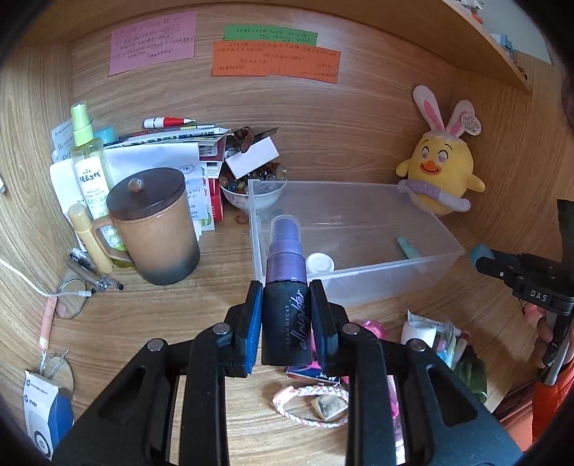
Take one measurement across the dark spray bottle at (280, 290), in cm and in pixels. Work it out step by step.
True size ≈ 2.2 cm
Endpoints: (263, 290), (308, 290)
Size in the image = 308 − 263 = 45 px
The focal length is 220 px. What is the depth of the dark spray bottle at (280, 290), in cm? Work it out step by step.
Depth = focal length × true size ÷ size in the image = 220 × 2.2 ÷ 45 = 10.8 cm
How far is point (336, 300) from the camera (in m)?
0.216
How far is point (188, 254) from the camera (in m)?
0.233
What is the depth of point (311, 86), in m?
0.312
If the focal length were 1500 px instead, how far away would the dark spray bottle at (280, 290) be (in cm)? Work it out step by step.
Depth = focal length × true size ÷ size in the image = 1500 × 2.2 ÷ 45 = 73.3 cm
